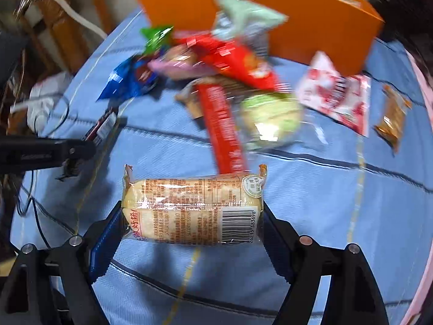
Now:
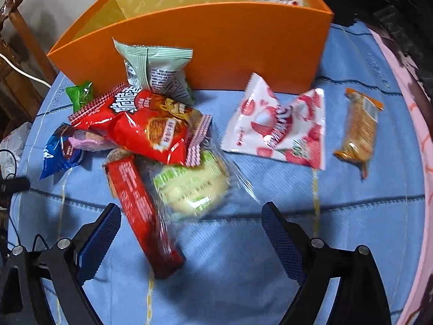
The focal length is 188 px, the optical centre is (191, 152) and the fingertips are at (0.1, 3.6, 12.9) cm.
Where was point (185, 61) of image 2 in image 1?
[279, 22]
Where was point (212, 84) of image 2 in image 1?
[281, 53]
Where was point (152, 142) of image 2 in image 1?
[248, 69]
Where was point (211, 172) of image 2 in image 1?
[293, 106]
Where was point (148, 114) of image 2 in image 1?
[244, 50]
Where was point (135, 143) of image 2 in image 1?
[235, 67]
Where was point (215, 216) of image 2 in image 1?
[284, 151]
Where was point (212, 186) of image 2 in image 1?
[293, 116]
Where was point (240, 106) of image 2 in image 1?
[306, 73]
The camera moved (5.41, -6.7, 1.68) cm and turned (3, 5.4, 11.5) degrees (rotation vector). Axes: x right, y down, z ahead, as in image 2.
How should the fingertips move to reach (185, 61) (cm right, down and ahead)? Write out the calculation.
In image 1: (279, 22)
Lens distortion: too large to triangulate
Depth by eye ≈ 14.8 cm
Right of the camera ≈ -0.6 cm
Down from the camera ≈ -7.8 cm
From the fingertips = (right, down, depth) - fingertips = (-0.6, -7.8, 14.8) - (0.1, 3.6, 12.9) = (-0.7, -11.4, 1.9) cm
Would the fingertips close on that exact spot? no
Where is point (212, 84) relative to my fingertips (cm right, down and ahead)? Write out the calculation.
In image 1: (281, 53)
Lens distortion: too large to triangulate
Depth by eye ≈ 21.2 cm
Right of the camera ≈ 2.5 cm
Down from the camera ≈ -8.0 cm
From the fingertips = (right, down, depth) - fingertips = (2.5, -8.0, 21.2) - (0.1, 3.6, 12.9) = (2.4, -11.6, 8.3) cm
Would the fingertips close on that exact spot? no
